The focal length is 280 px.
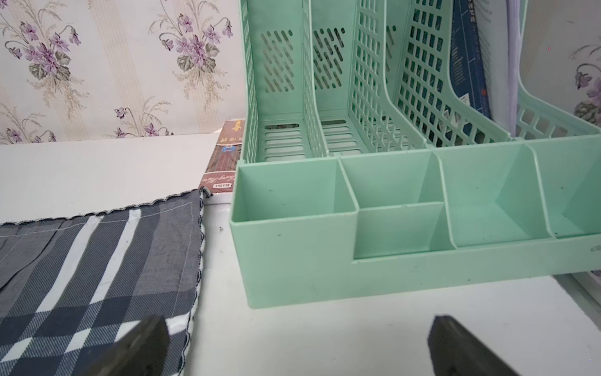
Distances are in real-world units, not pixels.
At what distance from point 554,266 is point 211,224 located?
316mm

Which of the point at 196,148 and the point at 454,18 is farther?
the point at 196,148

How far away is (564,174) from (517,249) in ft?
0.366

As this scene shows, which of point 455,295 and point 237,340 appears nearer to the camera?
point 237,340

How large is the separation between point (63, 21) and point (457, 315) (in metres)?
0.597

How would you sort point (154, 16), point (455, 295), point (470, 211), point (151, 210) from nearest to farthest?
point (455, 295)
point (470, 211)
point (151, 210)
point (154, 16)

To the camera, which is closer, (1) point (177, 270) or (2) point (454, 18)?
(1) point (177, 270)

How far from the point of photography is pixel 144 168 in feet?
1.238

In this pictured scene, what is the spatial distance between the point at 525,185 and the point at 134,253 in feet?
1.197

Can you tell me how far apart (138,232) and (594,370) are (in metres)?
0.382

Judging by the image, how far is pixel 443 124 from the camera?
0.349 meters

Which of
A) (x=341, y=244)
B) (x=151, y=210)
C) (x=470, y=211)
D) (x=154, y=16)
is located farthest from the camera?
(x=154, y=16)

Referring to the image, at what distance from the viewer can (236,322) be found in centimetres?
21.6

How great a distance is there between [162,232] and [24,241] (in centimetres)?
14.1

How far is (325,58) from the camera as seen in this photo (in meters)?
0.431

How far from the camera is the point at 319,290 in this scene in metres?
0.220

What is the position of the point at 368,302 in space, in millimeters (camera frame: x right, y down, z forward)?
(54, 86, 230)

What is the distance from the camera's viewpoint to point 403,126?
0.286 metres

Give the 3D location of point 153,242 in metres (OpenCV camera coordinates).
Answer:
(-0.149, 0.051, 0.274)

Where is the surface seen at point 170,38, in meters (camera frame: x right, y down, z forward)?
(-0.204, -0.218, 0.413)

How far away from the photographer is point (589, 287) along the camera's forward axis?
0.263 m

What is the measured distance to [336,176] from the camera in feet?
0.769

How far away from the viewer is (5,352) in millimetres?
197
